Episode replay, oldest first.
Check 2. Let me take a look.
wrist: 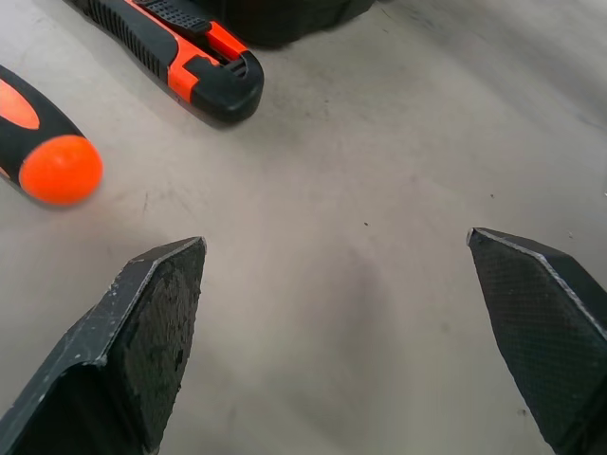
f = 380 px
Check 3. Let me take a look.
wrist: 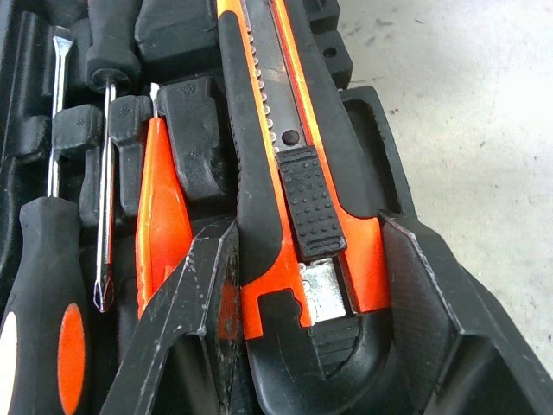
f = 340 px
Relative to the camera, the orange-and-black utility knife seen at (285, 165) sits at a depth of nine centimetres.
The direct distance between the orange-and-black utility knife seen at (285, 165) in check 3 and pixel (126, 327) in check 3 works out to seven centimetres.
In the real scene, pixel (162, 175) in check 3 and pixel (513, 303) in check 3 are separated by twelve centimetres, point to point.
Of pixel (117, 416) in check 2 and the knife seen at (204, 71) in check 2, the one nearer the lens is pixel (117, 416) in check 2.
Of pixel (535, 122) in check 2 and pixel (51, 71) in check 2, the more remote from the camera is pixel (535, 122) in check 2.
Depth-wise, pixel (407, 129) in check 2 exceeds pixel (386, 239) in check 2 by four centimetres.
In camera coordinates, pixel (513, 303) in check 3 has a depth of eleven centimetres.
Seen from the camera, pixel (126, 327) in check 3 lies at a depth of eleven centimetres.
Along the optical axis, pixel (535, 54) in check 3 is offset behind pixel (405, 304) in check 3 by seven centimetres.
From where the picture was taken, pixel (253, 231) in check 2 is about thirteen centimetres away.
